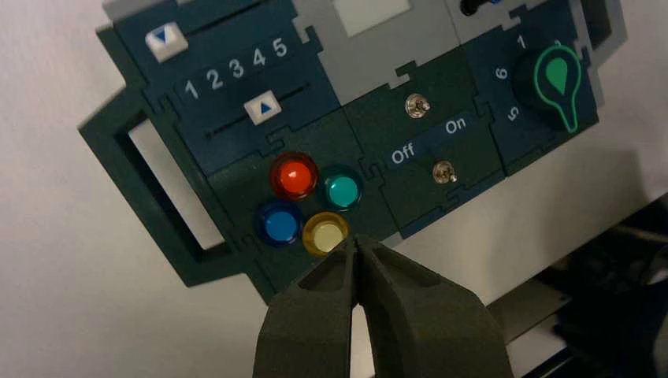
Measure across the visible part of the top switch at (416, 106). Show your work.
Actual span ~ 1.8 cm
Opposite edges: (407, 97), (425, 115)
Span in the image = sqrt((425 - 407)**2 + (115 - 97)**2) = 25 px
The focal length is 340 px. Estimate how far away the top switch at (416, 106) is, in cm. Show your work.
Distance from the camera = focal length * actual span / span in the image = 340 * 1.8 / 25 = 24.5 cm
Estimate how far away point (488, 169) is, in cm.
26.5
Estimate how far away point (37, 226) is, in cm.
26.4
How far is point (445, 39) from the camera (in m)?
0.239
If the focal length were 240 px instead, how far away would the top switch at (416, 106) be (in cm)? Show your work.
Distance from the camera = focal length * actual span / span in the image = 240 * 1.8 / 25 = 17.3 cm
